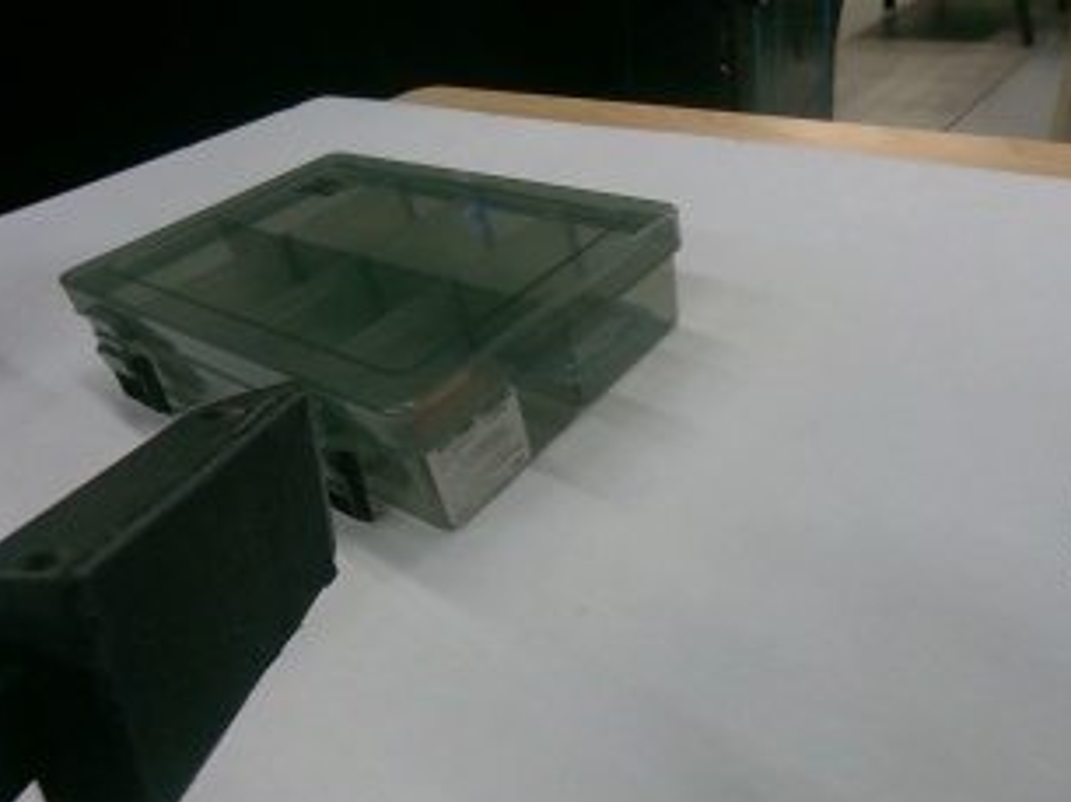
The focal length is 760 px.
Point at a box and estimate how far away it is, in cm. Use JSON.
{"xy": [453, 295], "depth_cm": 24.2}
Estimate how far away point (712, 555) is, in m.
0.20
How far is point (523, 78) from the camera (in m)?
1.25
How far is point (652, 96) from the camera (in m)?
1.49
